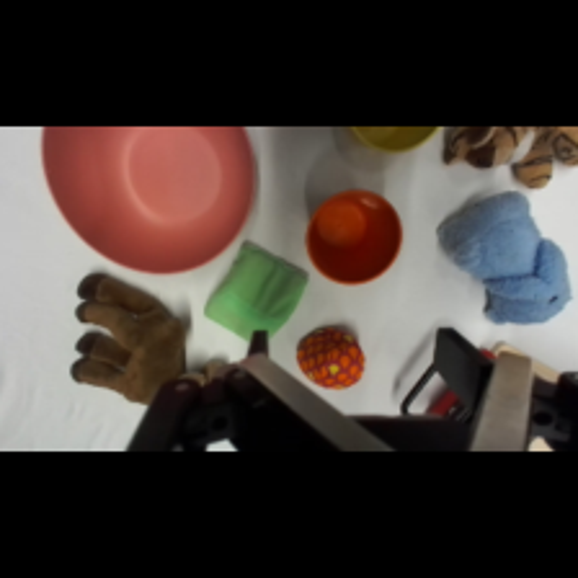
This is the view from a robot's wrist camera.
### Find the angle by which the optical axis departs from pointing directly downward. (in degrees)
18

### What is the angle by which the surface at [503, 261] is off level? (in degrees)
8

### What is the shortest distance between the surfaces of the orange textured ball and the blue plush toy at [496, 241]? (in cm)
12.6

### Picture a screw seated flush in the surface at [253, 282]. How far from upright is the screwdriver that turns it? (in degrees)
39

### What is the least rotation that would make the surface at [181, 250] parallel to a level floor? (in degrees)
62

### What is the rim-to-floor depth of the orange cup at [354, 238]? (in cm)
7.7

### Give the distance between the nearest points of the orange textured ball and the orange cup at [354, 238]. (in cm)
7.7

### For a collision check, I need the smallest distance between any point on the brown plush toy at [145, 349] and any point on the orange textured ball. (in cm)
12.4

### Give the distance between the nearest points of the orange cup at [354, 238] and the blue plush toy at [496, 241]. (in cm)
6.8

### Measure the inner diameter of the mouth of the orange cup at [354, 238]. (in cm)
7.1

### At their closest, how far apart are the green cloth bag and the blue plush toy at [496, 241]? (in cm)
14.1

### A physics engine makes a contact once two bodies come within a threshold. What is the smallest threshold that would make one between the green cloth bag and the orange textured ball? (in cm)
4.2

